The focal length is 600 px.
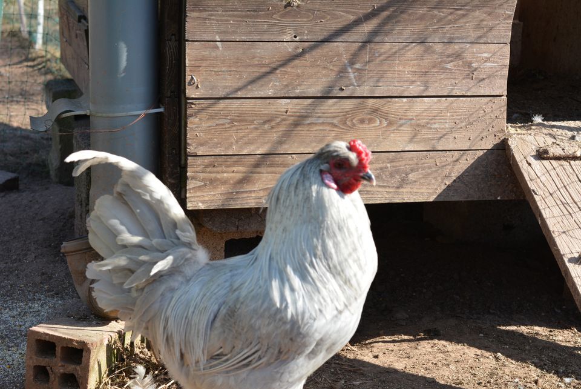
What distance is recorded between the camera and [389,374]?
3.82m

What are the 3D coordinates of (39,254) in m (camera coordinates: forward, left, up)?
(5.07, 2.13, -0.50)

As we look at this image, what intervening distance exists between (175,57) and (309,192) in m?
1.56

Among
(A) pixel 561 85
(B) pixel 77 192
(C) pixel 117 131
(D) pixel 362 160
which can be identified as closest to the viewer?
(D) pixel 362 160

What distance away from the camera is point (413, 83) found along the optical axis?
374cm

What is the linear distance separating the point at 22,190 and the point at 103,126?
354 cm

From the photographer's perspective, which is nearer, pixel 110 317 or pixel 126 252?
pixel 126 252

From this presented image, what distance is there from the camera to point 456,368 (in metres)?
3.92

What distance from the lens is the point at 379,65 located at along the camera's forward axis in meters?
3.66

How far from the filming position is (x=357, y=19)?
11.7ft

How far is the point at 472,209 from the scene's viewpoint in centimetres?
606

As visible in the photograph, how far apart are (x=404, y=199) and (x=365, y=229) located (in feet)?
4.47

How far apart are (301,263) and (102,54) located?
176 cm

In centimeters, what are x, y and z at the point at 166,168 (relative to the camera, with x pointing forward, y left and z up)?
(374, 77, 16)

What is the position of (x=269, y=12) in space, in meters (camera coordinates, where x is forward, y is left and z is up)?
(3.45, 0.12, 1.04)

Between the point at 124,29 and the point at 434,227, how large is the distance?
4.12 metres

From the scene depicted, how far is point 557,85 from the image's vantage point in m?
6.25

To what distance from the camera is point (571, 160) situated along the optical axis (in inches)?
158

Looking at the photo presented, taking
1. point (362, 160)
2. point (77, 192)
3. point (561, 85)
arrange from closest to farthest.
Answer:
point (362, 160) → point (77, 192) → point (561, 85)

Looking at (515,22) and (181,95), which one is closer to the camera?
(181,95)

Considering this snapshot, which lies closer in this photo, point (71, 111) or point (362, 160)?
point (362, 160)

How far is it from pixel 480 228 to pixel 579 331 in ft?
5.65

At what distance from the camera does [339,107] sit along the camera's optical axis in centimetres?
367
